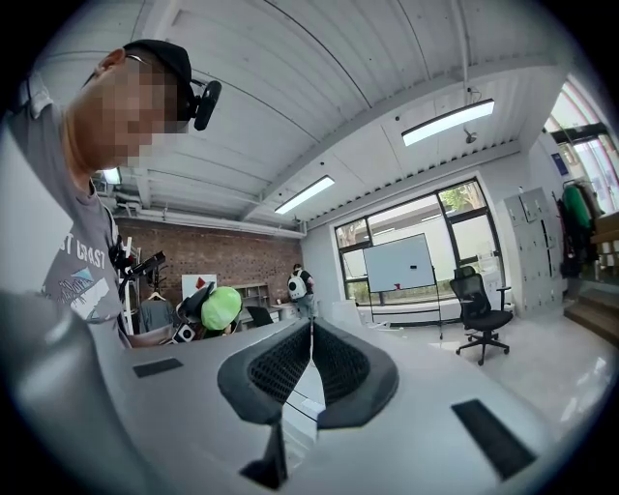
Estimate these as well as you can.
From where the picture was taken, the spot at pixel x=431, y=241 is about 246.2 centimeters away.
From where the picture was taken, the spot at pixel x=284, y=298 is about 360.5 centimeters away.
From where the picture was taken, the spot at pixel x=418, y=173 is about 231.1 centimeters away.
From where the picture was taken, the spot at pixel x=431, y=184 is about 223.4 centimeters away.
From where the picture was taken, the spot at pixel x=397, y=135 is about 148.4 centimeters away.
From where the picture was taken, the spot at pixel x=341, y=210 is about 348.5 centimeters away.
